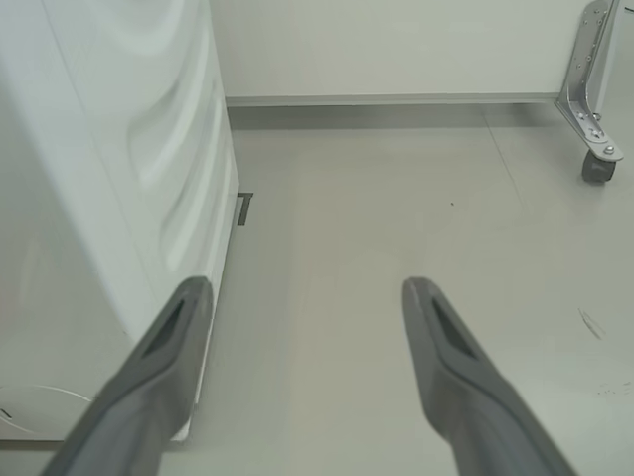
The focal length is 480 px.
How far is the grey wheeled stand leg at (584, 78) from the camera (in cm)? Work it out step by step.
Physical span ≈ 27.5 cm
Endpoints: (580, 22), (593, 182)
Apparent span = √((593 − 580)² + (182 − 22)²) = 161 px
Distance = focal length × physical span ÷ apparent span = 480 × 27.5 ÷ 161 = 82.0 cm
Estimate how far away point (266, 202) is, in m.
0.849
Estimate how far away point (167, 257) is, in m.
0.460
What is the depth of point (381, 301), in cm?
66.8
